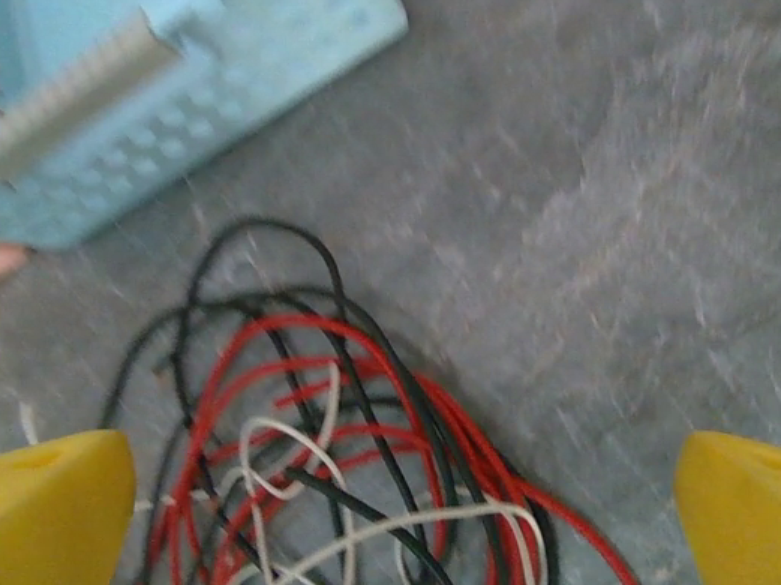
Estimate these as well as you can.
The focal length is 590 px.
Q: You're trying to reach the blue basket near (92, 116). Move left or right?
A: Left.
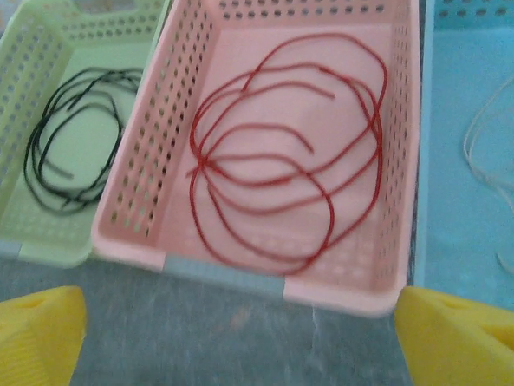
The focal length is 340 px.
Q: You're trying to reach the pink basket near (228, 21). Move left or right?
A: Left.
